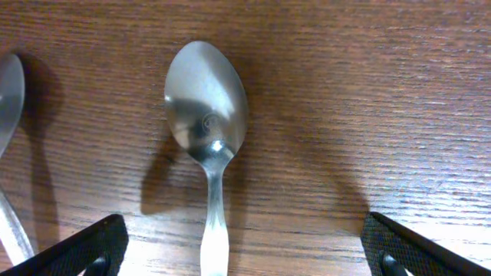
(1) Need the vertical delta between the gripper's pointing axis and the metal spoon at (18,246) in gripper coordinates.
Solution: down 1.5 cm
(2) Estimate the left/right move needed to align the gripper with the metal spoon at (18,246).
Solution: left 9.6 cm
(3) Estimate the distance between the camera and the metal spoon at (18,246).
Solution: 10.5 cm
